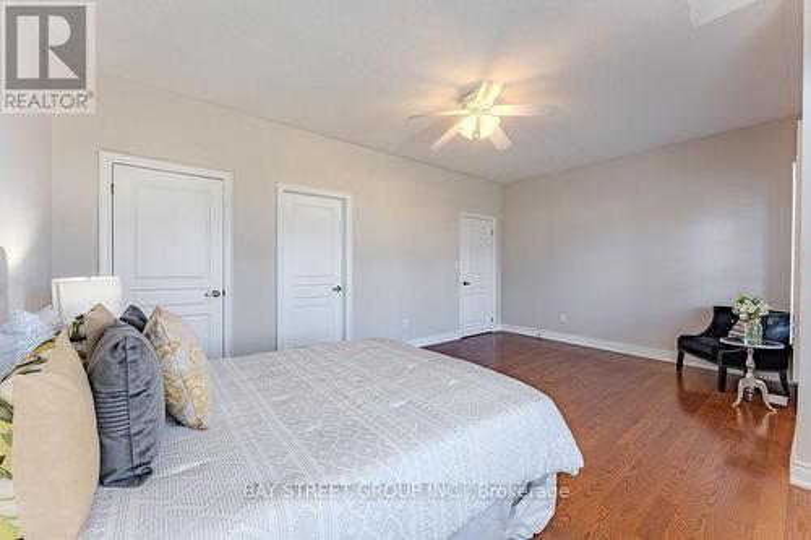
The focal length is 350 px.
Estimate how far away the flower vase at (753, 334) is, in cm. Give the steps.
Opposite edges: (752, 319), (752, 346)
True size ≈ 23.2 cm
Size in the image = 346 − 319 = 27 px
Distance = focal length × true size / size in the image = 350 × 23.2 / 27 = 300.7 cm
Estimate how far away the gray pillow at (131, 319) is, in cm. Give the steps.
Opposite edges: (124, 310), (146, 324)
True size ≈ 11.3 cm
Size in the image = √((146 − 124)² + (324 − 310)²) = 26 px
Distance = focal length × true size / size in the image = 350 × 11.3 / 26 = 152.1 cm
